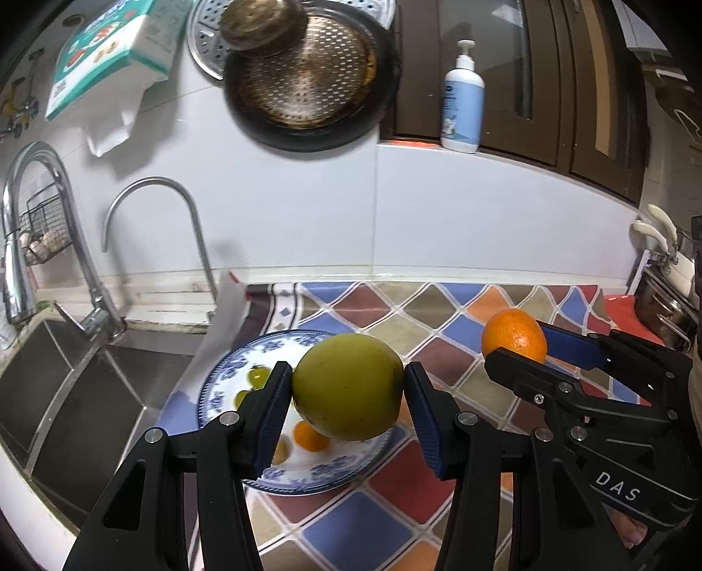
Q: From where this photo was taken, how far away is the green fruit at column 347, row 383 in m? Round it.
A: 0.10 m
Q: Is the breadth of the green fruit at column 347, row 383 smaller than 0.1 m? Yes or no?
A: yes
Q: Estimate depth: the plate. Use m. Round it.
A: 0.20 m
